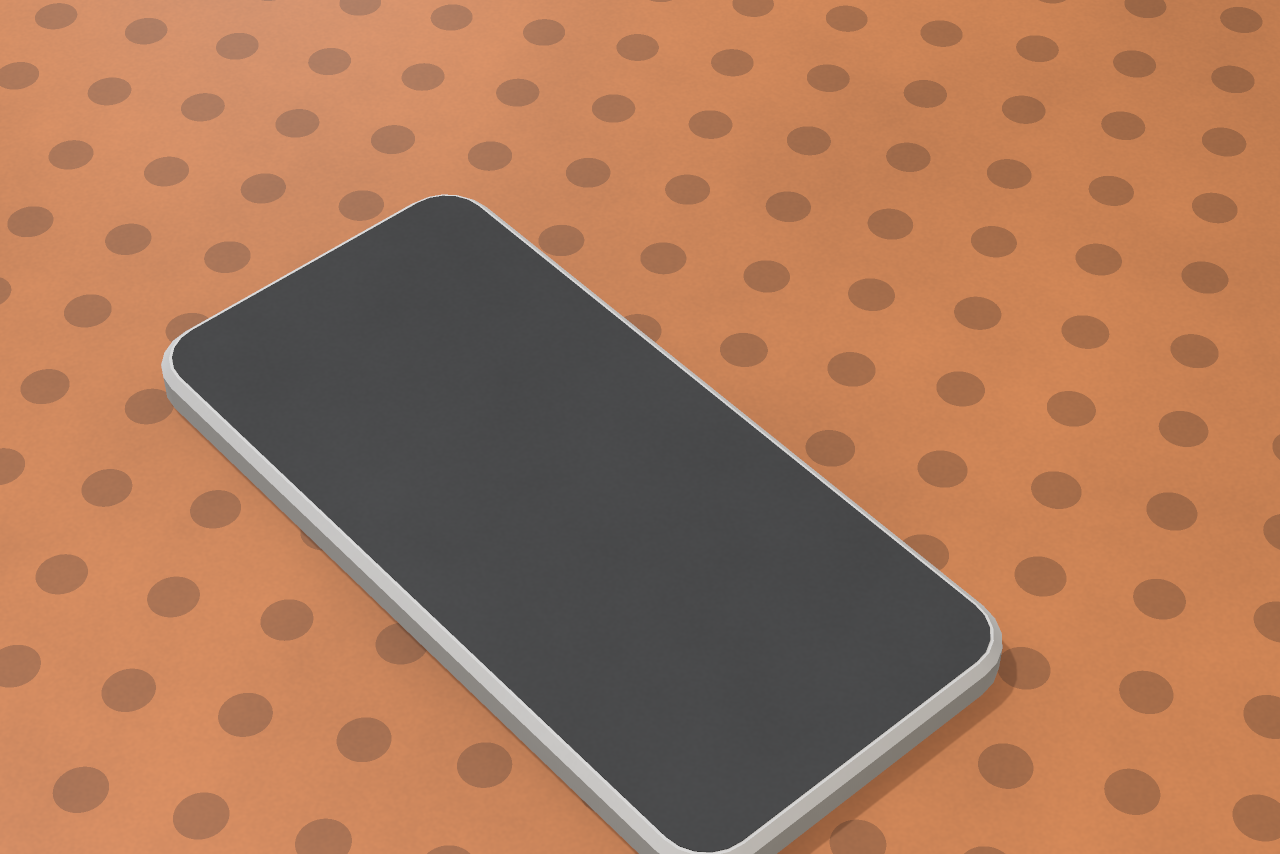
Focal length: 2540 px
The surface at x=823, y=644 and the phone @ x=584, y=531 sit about 4.4 cm from each other.
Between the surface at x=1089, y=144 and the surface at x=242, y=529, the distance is 18.1 cm.
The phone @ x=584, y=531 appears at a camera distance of 41.1 cm.
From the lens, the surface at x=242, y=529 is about 42.2 cm away.
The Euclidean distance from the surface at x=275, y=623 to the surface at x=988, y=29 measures 20.0 cm.
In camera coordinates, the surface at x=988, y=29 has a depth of 51.3 cm.
